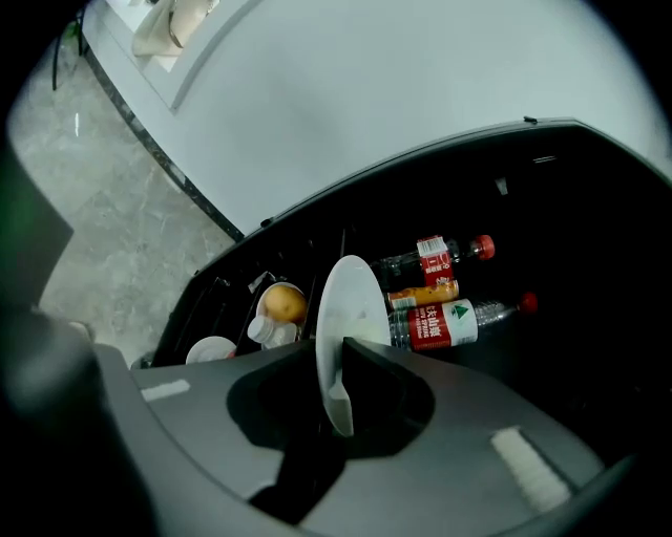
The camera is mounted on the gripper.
| pixel column 303, row 131 distance from lens | 34.7 cm. |
| depth order the small white dish at column 212, row 349 vs the orange fruit at column 281, row 304 - farther | The small white dish. |
| farthest of pixel column 412, row 314 and pixel column 434, row 148 | Pixel column 412, row 314. |
| pixel column 461, row 349 distance to camera | 20.7 cm. |
